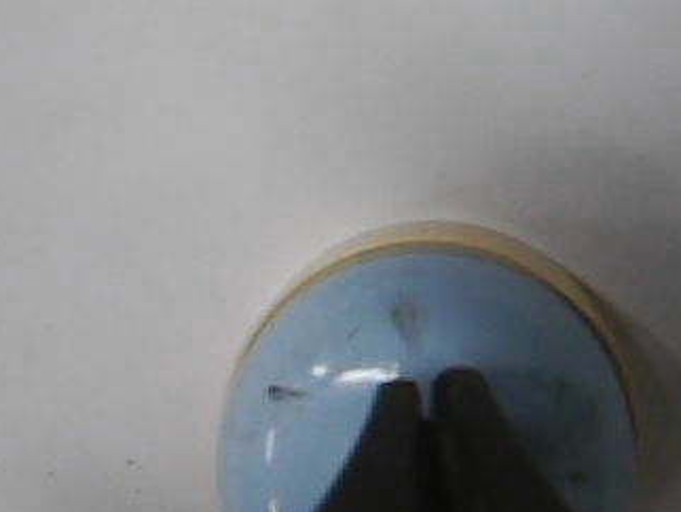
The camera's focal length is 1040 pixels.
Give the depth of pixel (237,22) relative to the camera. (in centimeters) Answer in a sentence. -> The range from the camera to pixel (237,22) is 16.4 cm.
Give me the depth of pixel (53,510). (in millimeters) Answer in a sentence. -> Pixel (53,510) is at a depth of 179 mm.
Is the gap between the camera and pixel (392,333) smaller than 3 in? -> no
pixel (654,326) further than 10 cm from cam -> yes
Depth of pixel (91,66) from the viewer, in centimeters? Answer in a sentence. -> The distance between the lens and pixel (91,66) is 16.8 cm.
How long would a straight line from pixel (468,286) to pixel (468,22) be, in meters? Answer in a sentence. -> The 3D distance between pixel (468,286) and pixel (468,22) comes to 0.048 m.
